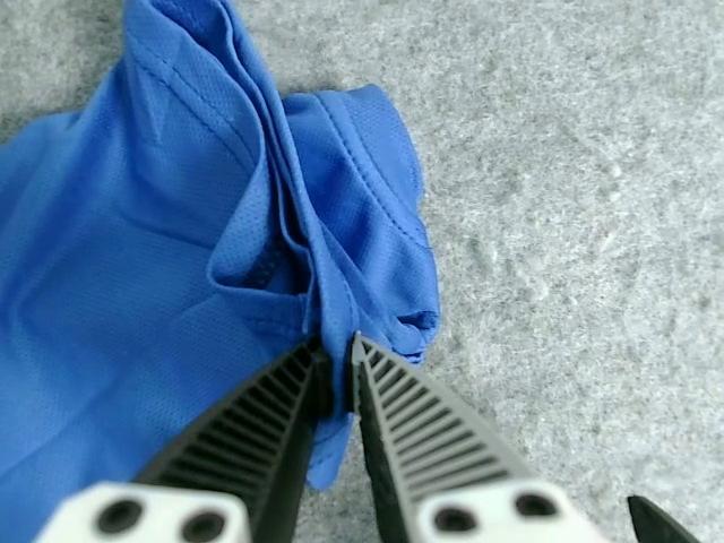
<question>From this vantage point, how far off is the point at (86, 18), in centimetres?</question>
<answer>It's roughly 16.7 centimetres from the lens.</answer>
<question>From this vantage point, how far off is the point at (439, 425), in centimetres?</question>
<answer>It's roughly 9.3 centimetres from the lens.</answer>
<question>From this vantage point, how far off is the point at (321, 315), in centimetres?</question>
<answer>It's roughly 13.3 centimetres from the lens.</answer>
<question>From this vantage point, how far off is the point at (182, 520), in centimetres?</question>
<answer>It's roughly 6.9 centimetres from the lens.</answer>
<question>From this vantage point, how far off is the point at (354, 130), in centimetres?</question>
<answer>It's roughly 15.6 centimetres from the lens.</answer>
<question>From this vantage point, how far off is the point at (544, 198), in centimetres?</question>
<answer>It's roughly 18.4 centimetres from the lens.</answer>
